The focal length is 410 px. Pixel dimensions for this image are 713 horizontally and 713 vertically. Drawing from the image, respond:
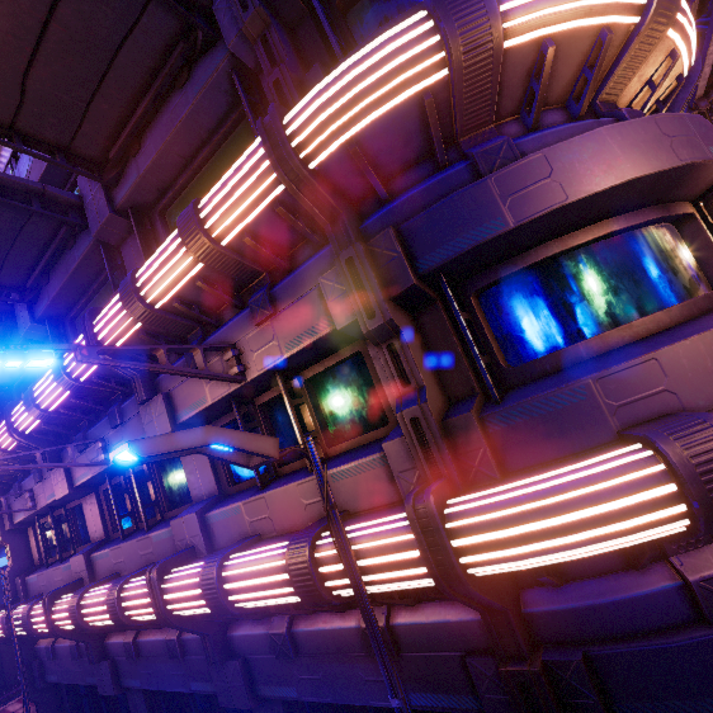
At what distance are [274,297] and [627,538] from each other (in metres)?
4.85

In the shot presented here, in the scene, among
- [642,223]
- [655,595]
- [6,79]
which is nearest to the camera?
[655,595]

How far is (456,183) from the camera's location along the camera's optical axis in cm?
470

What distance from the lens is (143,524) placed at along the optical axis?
8.46 m

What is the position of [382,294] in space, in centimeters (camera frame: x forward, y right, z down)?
(461, 29, -70)

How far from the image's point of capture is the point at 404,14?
4902 mm

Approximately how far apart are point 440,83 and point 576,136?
60.6 inches

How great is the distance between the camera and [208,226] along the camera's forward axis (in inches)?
213

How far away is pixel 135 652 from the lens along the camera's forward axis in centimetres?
846

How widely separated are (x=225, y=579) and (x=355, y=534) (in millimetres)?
2421

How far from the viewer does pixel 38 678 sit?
1155 cm

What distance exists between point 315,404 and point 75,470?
755 cm

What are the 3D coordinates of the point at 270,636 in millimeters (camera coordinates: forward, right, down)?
(6094, -1313, 4261)

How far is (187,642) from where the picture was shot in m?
7.49

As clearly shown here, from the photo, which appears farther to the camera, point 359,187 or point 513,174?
point 359,187

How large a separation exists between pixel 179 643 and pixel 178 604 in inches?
88.7

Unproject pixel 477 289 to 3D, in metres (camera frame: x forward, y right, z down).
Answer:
(4.93, 1.45, -0.80)

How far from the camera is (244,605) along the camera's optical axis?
5.53 m

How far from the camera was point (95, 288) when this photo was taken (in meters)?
10.1

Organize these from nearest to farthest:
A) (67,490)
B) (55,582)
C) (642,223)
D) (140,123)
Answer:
(642,223)
(140,123)
(67,490)
(55,582)

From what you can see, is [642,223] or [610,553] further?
[642,223]

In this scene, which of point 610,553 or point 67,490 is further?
point 67,490

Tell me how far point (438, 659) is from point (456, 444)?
261cm
